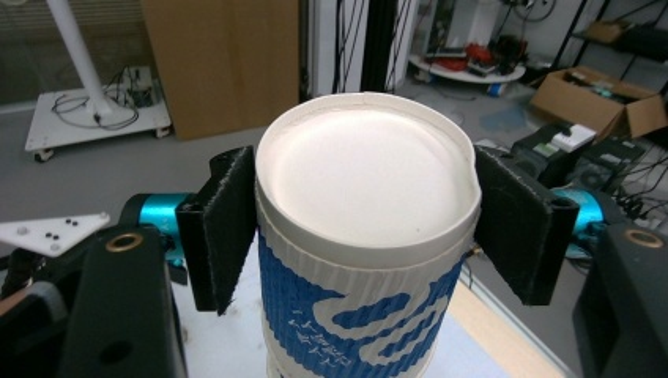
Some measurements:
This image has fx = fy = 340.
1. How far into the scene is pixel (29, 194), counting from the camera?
~1.54 m
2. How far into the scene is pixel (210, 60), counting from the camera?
~1.77 m
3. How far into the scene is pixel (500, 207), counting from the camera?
~0.09 m
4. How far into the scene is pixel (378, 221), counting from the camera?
~0.08 m
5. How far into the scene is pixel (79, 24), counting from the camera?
~1.98 m
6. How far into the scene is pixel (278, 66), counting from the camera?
~1.97 m
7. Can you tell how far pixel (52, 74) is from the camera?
~2.10 m
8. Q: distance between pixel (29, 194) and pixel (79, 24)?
~1.09 m
